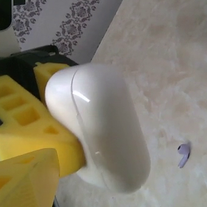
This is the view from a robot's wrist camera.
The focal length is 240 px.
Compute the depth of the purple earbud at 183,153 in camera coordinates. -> Approx. 331 millimetres
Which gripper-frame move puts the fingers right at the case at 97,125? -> Left by 15 millimetres; up by 15 millimetres; forward by 2 millimetres
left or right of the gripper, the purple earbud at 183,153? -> Right
